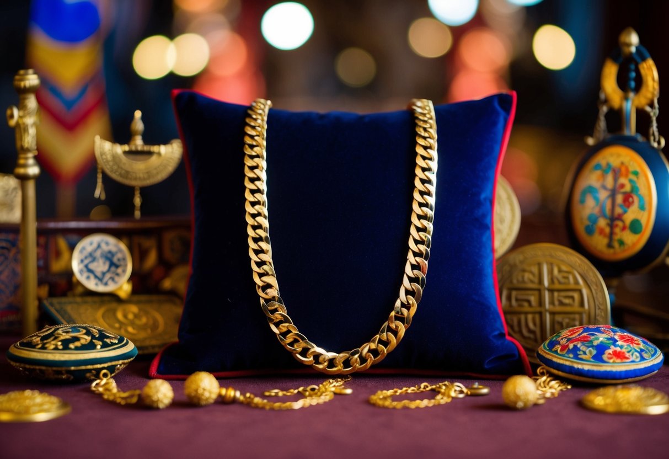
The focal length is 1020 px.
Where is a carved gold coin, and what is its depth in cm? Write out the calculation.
Position in the image: (549, 293)
Edge pixels: (499, 292), (608, 294)
Size in pixels = √((608 - 499)² + (294 - 292)²) = 109 px
Real size ≈ 7.2 cm
Depth = focal length × real size / size in pixels = 1020 × 7.2 / 109 = 67.4 cm
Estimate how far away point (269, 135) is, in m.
0.630
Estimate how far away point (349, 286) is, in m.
0.603
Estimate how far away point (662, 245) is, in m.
0.691
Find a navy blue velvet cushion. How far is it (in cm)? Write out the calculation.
Position in the image: (343, 238)
Edge pixels: (193, 244), (490, 235)
Size in pixels = √((490 - 193)² + (244 - 235)²) = 297 px
Real size ≈ 17.9 cm
Depth = focal length × real size / size in pixels = 1020 × 17.9 / 297 = 61.5 cm
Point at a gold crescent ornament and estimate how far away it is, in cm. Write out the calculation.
Position in the image: (135, 162)
Edge pixels: (98, 170), (182, 151)
Size in pixels = √((182 - 98)² + (170 - 151)²) = 86 px
Real size ≈ 6.3 cm
Depth = focal length × real size / size in pixels = 1020 × 6.3 / 86 = 74.7 cm
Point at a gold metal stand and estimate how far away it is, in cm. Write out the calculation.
Position in the image: (27, 179)
Edge pixels: (25, 71), (31, 334)
Size in pixels = √((31 - 25)² + (334 - 71)²) = 263 px
Real size ≈ 17.8 cm
Depth = focal length × real size / size in pixels = 1020 × 17.8 / 263 = 69.0 cm
